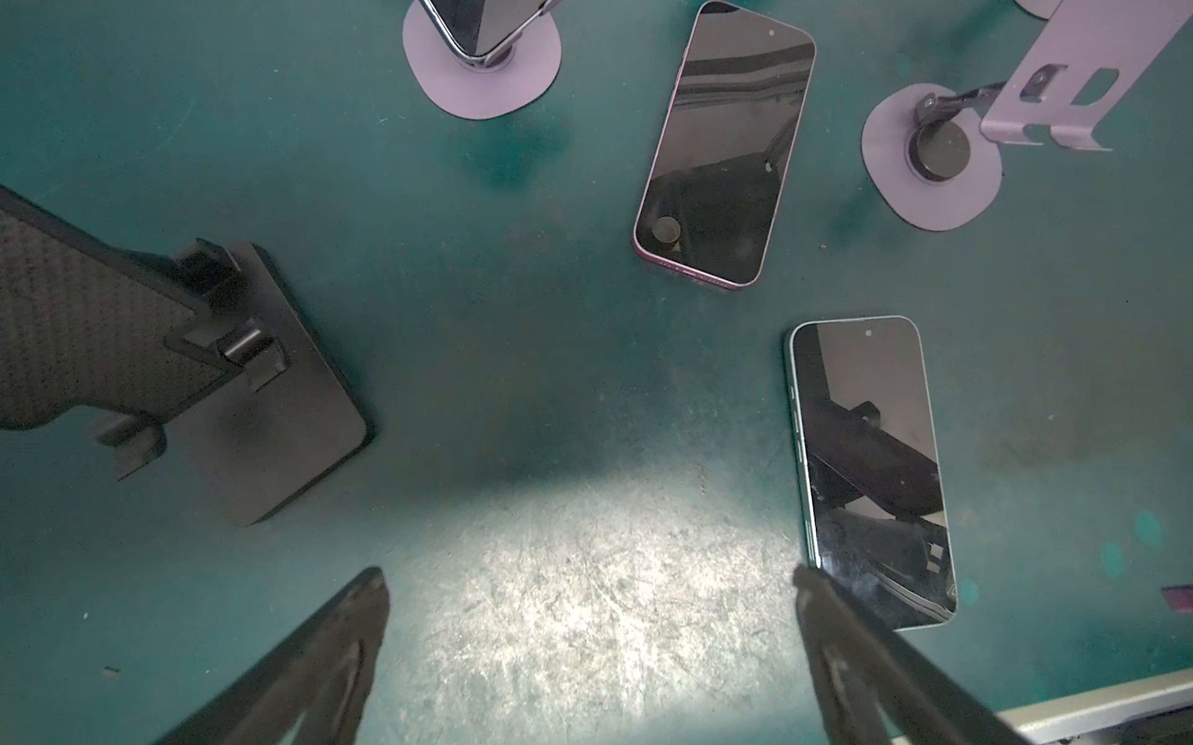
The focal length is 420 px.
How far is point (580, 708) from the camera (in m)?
0.197
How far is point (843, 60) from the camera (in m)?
0.251
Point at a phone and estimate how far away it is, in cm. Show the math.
Location: (876, 523)
Endpoints: (800, 483), (937, 464)
Apparent size = sqrt((937 - 800)**2 + (483 - 464)**2) = 138 px
Physical size ~ 7.4 cm
Depth = focal length * physical size / apparent size = 420 * 7.4 / 138 = 22.5 cm
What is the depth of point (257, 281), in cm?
20.2
